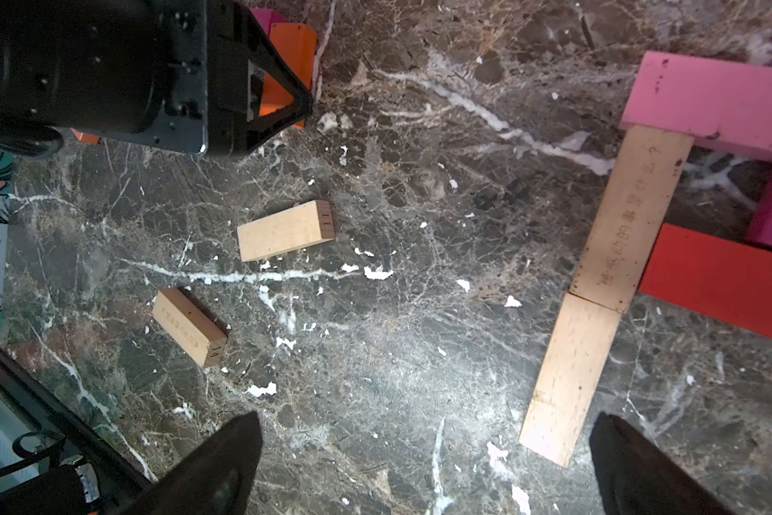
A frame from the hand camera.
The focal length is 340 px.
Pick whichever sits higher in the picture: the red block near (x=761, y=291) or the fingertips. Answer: The red block near (x=761, y=291)
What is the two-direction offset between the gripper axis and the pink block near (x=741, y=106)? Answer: 0.124 m to the right, 0.071 m up
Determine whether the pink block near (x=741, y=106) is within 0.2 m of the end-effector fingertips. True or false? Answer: True
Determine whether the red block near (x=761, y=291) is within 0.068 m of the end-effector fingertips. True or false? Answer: False
